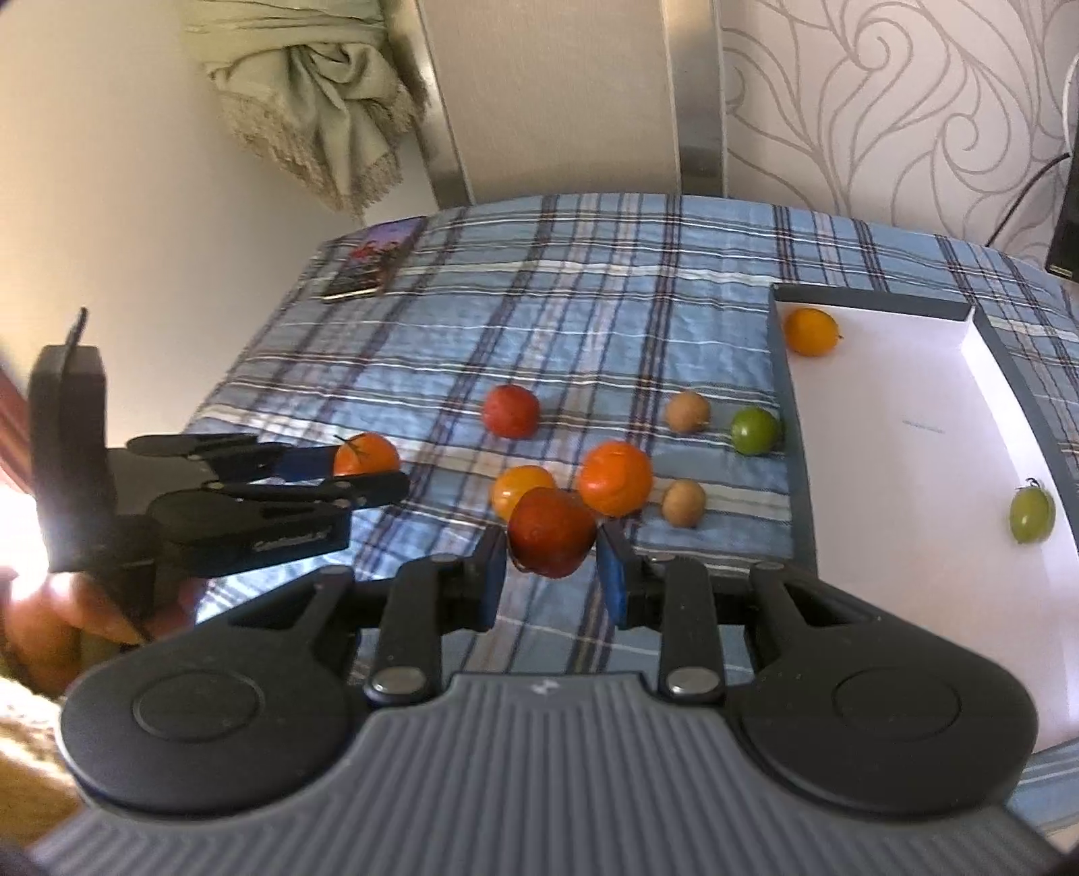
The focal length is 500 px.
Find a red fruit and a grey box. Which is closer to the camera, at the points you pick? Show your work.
Red fruit: at (551, 530), depth ≈ 13.5 cm
Grey box: at (785, 378), depth ≈ 25.9 cm
Depths: 13.5 < 25.9
Answer: red fruit
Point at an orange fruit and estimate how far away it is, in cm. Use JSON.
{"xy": [812, 330], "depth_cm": 29.3}
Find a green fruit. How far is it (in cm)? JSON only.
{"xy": [756, 432], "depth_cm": 25.5}
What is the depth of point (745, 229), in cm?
42.4
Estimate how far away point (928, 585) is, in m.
0.183
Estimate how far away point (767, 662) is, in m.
0.066
